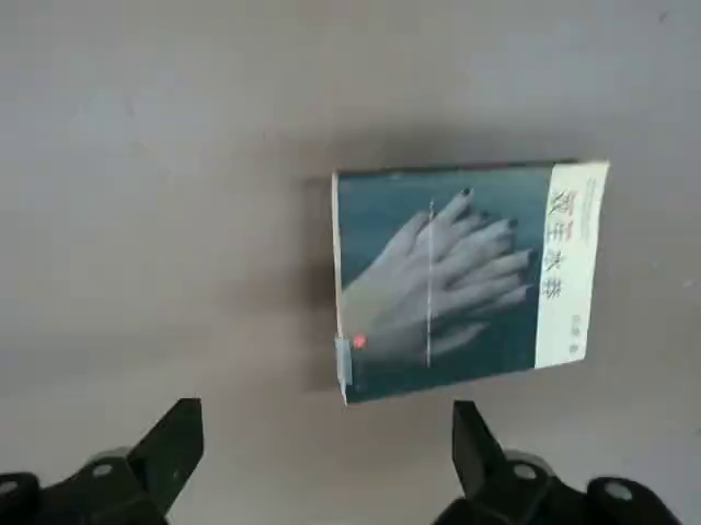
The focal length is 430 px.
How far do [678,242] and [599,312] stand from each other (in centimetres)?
9.0

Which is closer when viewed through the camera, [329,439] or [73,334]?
[73,334]

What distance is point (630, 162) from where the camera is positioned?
0.334 m

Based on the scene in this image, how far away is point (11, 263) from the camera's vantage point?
0.888 ft

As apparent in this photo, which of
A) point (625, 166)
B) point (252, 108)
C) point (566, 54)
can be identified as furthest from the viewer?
point (625, 166)

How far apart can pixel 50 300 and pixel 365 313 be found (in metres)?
0.211

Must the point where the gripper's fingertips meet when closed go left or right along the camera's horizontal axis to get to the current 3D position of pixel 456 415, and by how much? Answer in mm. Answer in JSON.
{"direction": "right", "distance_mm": 42}

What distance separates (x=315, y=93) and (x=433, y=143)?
89mm

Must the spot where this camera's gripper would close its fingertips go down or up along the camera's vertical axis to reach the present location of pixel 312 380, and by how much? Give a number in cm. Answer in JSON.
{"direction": "down", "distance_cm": 3.8}

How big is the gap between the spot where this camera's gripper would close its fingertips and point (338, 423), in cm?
21.1

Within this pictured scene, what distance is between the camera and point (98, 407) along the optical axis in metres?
0.308

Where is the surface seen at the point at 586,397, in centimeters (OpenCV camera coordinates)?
(21.9, 12.1, 39.4)

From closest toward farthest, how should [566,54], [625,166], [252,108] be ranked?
[252,108] → [566,54] → [625,166]

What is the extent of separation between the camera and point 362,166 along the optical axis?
297 millimetres

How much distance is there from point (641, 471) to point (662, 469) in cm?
2.5

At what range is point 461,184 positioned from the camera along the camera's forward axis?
288 millimetres

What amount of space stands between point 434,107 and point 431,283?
0.404ft

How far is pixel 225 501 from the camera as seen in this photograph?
351mm

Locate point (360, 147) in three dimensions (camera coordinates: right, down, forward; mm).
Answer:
(6, -84, 292)

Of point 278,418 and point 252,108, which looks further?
point 278,418

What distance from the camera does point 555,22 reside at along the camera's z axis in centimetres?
29.1

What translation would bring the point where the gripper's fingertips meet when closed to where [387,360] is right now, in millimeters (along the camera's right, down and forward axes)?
(33, 16, 153)

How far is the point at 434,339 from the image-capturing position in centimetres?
31.6

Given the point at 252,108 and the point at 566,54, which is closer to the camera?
the point at 252,108

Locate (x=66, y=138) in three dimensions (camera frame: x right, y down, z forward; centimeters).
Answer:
(-17.5, -8.0, 25.7)

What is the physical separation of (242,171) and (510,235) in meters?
0.196

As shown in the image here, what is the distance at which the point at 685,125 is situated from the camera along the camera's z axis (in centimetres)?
33.3
